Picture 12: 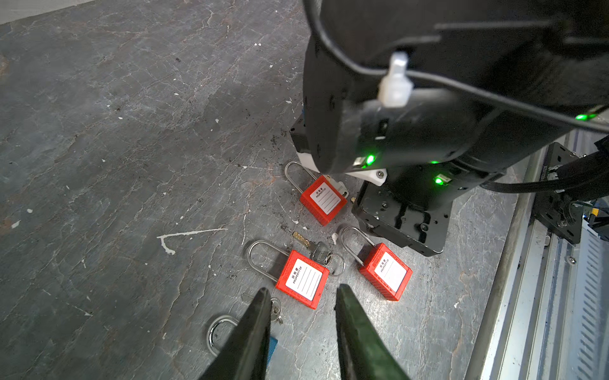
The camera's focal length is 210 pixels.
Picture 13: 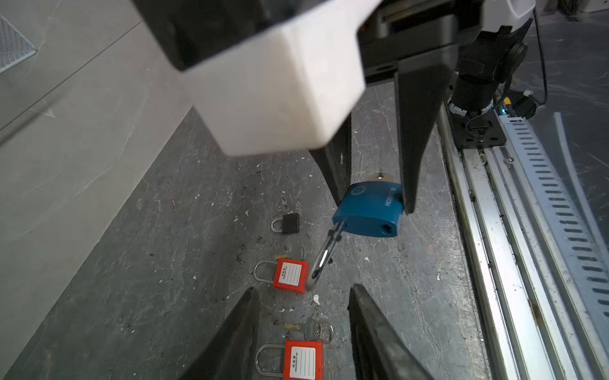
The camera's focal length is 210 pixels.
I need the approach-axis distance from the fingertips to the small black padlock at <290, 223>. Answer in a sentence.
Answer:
Along the tool axis, the small black padlock at <290, 223> sits beyond the tool tip by 235 mm.
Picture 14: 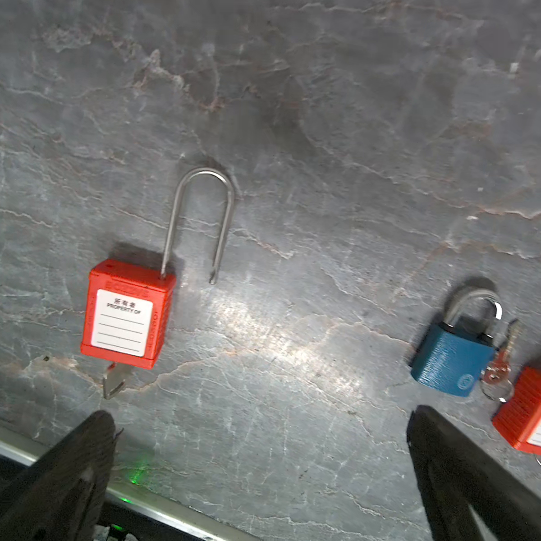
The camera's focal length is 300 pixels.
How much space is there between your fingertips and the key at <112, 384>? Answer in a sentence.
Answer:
The distance separating the key at <112, 384> from the fingertips is 114 mm.
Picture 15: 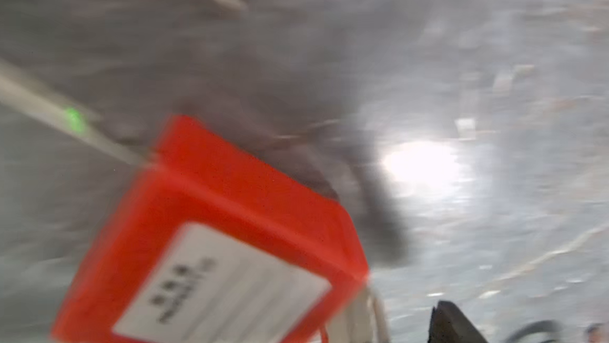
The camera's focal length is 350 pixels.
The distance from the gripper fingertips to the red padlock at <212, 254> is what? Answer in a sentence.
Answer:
The red padlock at <212, 254> is located 50 mm from the end effector's fingertips.
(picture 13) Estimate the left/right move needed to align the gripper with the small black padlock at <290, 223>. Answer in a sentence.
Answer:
The left/right displacement of the small black padlock at <290, 223> relative to the tool tip is 20 mm to the left.
